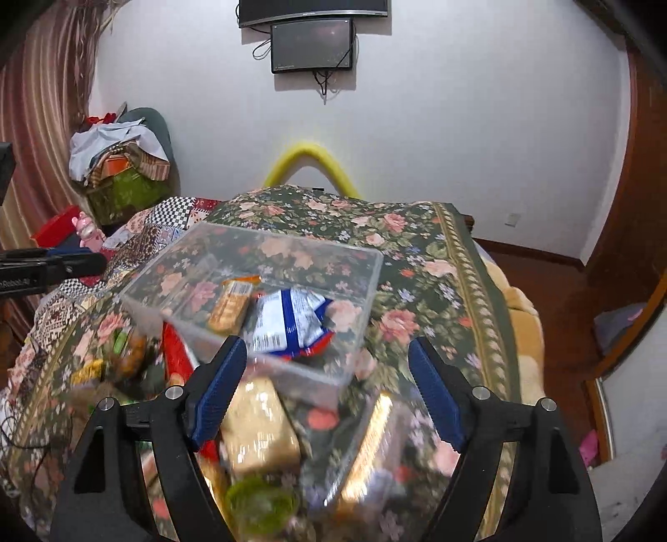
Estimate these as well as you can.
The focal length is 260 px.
**If I drew a straight line from the spot at (461, 287) to the spot at (269, 126), how long would it be?
A: 262.7 centimetres
B: 128.7 centimetres**
B

**Of the spot at (236, 351) and the spot at (461, 287), which is a longer way from the camera?
A: the spot at (236, 351)
B: the spot at (461, 287)**
B

**Give the 3D distance separating the spot at (236, 351) and the spot at (395, 336).
A: 20.8 centimetres
B: 66.3 centimetres
C: 118.6 centimetres
D: 37.1 centimetres**
A

